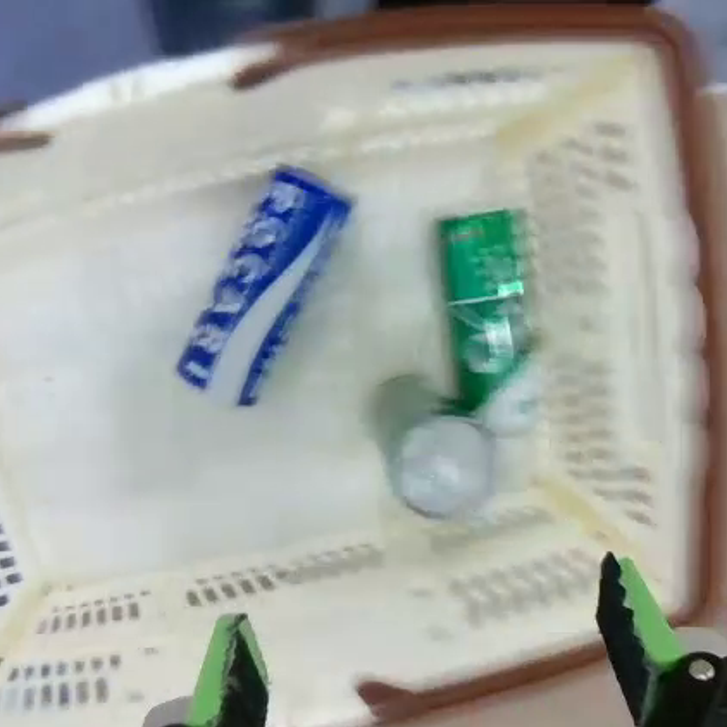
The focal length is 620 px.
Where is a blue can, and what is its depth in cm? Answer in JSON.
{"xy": [262, 286], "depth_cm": 32.3}
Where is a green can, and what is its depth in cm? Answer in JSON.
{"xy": [478, 295], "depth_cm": 34.1}
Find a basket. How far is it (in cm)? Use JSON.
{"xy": [610, 224], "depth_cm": 25.3}
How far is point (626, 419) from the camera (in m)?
0.28
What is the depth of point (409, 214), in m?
0.37
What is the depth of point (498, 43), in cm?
17.4
